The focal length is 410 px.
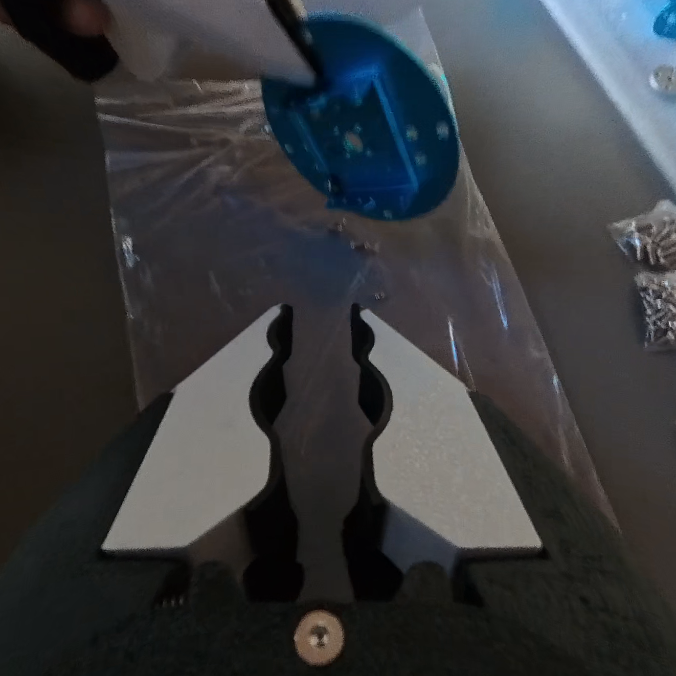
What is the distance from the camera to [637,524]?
16.7cm

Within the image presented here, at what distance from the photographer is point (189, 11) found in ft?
0.393

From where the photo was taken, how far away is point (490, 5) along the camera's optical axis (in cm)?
26.7

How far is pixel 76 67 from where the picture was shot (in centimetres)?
14.9

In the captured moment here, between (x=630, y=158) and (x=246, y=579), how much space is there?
0.927 feet

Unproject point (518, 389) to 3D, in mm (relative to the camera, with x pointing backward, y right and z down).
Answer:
(-183, 78, 23)

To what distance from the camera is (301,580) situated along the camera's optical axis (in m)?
0.148

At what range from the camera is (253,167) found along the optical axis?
0.210 meters

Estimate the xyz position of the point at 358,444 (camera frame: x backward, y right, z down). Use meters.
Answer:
(-0.168, 0.008, 0.044)

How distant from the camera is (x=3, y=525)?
0.145m

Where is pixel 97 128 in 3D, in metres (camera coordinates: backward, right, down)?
(-0.209, -0.122, -0.105)

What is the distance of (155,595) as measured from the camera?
0.182 feet

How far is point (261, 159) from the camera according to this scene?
8.33 inches
